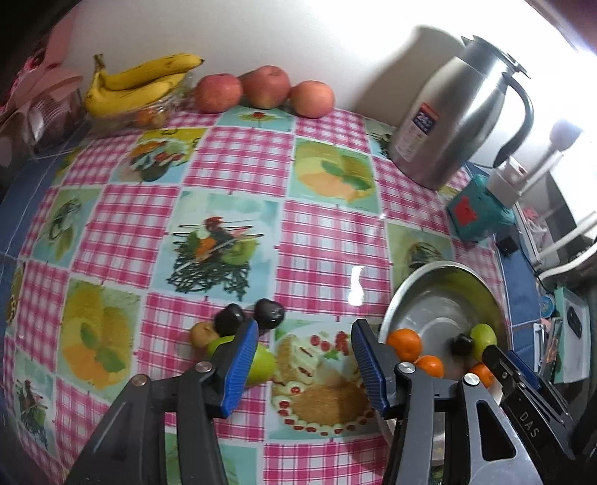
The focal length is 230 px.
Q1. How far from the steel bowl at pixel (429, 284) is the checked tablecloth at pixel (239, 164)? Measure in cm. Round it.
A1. approx. 26 centimeters

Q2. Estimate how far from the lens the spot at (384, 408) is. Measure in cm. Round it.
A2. approx. 6 centimeters

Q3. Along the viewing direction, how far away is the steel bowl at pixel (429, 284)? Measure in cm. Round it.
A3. approx. 23 centimeters

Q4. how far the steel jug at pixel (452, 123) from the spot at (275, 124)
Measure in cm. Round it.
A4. approx. 25 centimeters

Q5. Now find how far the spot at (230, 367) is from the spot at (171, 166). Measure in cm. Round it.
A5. approx. 26 centimeters

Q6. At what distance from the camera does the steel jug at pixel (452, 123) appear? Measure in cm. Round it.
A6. approx. 21 centimeters

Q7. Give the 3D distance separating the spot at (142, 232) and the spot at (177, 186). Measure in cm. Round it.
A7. approx. 7 centimeters

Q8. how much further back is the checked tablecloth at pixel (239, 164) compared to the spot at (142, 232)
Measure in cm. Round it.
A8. approx. 5 centimeters

